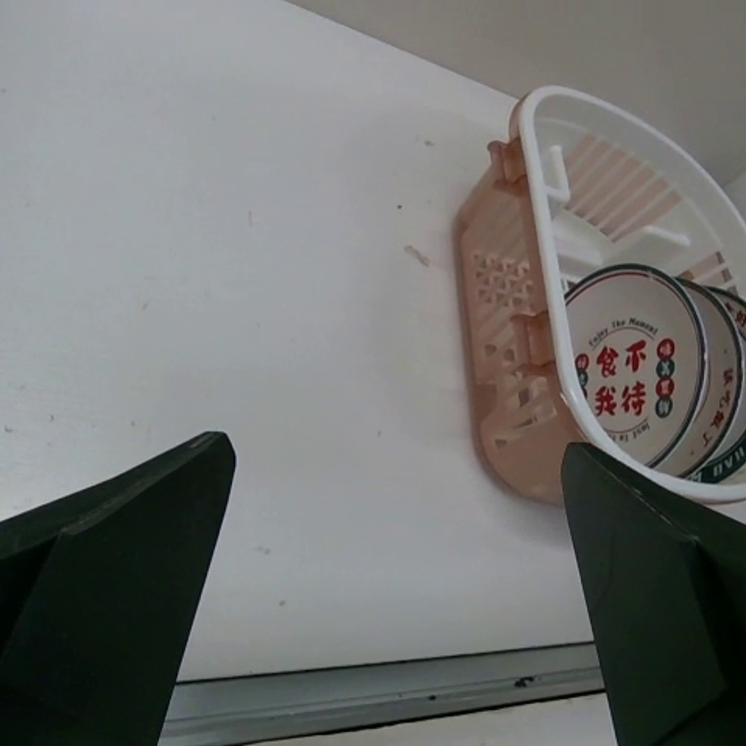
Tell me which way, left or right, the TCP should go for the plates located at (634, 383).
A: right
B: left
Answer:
A
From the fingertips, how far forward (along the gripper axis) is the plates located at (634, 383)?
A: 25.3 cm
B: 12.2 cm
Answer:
A
